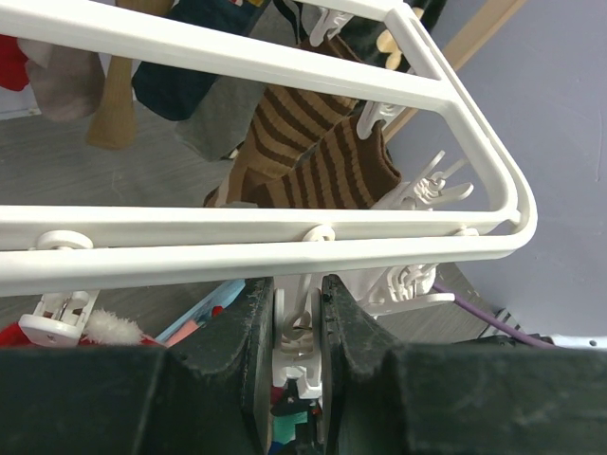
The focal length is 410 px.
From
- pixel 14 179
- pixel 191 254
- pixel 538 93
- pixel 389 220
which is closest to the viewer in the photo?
pixel 191 254

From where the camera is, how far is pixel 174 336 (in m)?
0.482

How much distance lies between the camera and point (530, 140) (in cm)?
70.8

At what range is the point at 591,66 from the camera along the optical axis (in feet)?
1.997

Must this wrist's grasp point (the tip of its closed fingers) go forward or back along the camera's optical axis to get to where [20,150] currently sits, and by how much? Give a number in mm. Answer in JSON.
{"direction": "forward", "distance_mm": 435}

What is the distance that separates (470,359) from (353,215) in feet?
0.331

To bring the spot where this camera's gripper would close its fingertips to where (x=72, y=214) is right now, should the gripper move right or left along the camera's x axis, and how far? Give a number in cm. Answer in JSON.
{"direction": "left", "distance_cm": 4.9}

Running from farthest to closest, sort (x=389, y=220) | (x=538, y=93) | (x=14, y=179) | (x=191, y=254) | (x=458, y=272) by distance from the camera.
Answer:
(x=458, y=272), (x=538, y=93), (x=14, y=179), (x=389, y=220), (x=191, y=254)

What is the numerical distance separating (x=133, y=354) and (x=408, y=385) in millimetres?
23

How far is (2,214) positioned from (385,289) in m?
0.148

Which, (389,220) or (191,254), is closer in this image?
(191,254)

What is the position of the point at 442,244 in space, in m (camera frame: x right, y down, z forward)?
(0.048, 0.006, 0.143)

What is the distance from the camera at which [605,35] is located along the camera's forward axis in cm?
58.4

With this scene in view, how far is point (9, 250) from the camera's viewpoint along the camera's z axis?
0.297 ft

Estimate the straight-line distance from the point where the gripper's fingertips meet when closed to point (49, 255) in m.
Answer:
0.082

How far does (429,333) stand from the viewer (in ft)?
2.483

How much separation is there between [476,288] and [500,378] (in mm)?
941

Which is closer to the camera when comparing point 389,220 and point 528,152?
point 389,220

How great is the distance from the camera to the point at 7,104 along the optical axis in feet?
1.967

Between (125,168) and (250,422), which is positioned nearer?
(250,422)

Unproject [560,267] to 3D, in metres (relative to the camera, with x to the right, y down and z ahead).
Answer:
(0.479, 0.075, 0.760)

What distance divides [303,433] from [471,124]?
301 millimetres

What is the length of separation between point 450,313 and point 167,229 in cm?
79.4

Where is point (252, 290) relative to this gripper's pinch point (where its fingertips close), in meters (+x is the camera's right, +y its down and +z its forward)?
(-0.012, 0.000, -0.029)

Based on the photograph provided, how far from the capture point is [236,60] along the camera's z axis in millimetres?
160

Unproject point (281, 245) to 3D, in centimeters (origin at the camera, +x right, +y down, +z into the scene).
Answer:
(-0.6, 0.5, 11.3)

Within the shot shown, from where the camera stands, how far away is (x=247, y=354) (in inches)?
2.99
